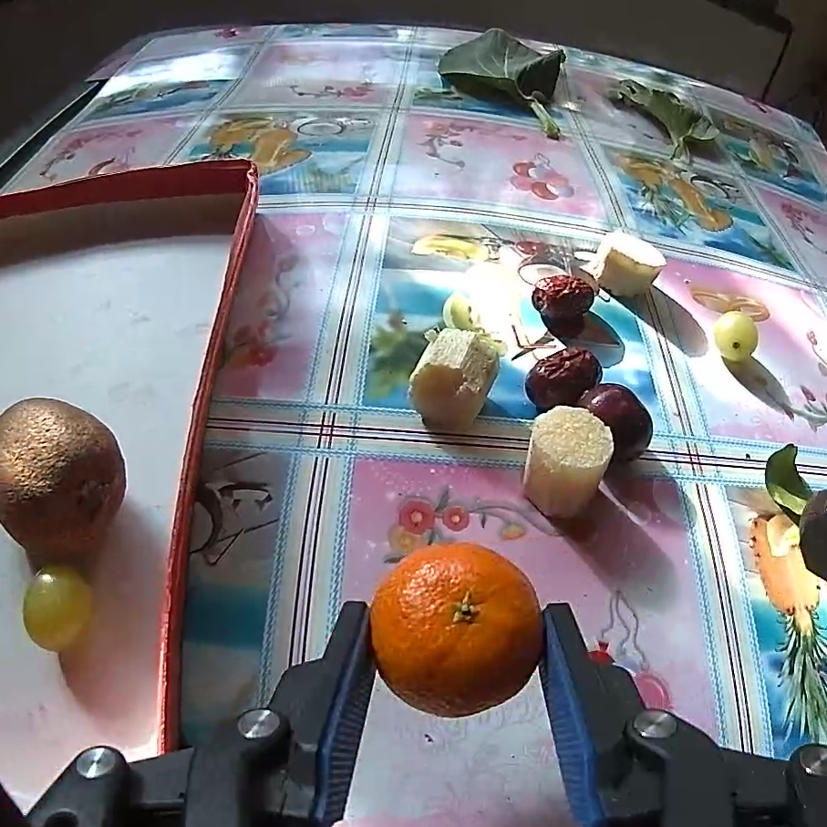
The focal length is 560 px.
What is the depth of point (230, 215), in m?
0.25
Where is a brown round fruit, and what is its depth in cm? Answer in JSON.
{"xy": [50, 462], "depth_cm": 13.0}
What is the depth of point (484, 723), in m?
0.15
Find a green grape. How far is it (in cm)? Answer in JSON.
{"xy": [60, 598], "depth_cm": 12.9}
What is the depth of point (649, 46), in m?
1.00
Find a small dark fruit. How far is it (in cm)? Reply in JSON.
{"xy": [612, 405], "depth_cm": 19.4}
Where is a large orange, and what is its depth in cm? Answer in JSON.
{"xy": [455, 615], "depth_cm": 10.3}
